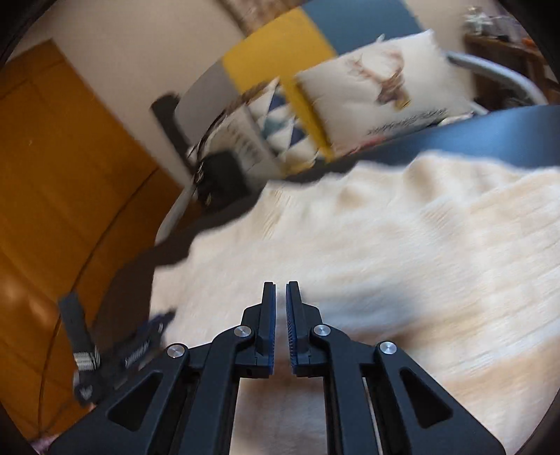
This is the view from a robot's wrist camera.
Between point (455, 191) and point (306, 122), the object deeper in the scene is point (306, 122).
Relative to the camera, point (445, 240) sits at a depth of 116 millimeters.
Point (146, 137) lies at roughly 1162 millimeters from the camera.
